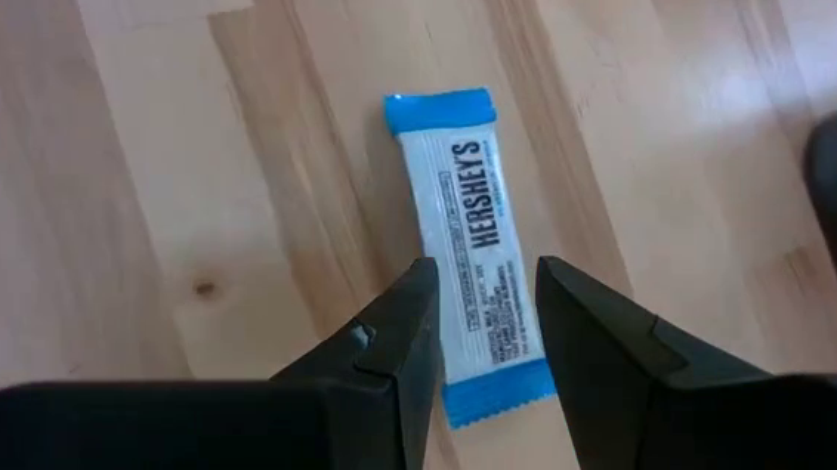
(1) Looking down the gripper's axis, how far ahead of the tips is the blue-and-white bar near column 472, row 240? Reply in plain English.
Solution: Ignoring sideways offset, the blue-and-white bar near column 472, row 240 is ahead of the fingertips along the tool axis by 0.03 m.
